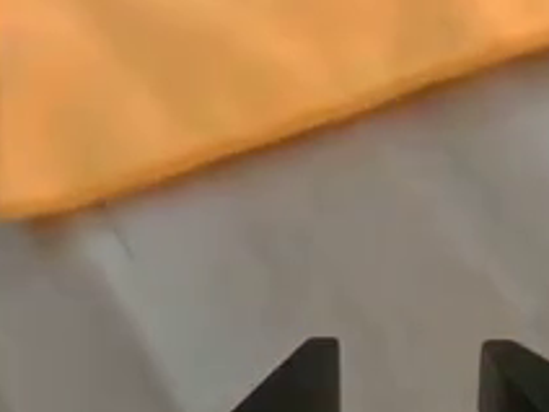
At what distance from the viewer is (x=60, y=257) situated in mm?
275

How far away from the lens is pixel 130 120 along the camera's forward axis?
0.932 ft

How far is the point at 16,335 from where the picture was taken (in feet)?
0.88

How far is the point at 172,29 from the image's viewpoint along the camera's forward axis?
0.961ft

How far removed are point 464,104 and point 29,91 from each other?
0.486ft

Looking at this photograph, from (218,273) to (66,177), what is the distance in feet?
0.21

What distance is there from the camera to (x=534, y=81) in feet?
0.82

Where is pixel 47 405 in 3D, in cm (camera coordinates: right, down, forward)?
(-6.7, 6.0, 25.7)

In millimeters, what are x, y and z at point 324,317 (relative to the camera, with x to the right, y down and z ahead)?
(15, 32, 242)

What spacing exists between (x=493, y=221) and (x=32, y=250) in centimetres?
14.7

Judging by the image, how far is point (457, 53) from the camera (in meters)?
0.26

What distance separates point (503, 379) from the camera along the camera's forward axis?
9.4 centimetres

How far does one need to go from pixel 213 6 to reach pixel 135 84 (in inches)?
1.48

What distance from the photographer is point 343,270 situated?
9.65 inches

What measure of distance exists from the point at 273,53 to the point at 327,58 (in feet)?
0.06

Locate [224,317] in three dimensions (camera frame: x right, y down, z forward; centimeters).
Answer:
(-1.4, 3.3, 25.1)

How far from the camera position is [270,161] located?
0.870 feet

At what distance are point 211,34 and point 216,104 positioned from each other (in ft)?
0.09
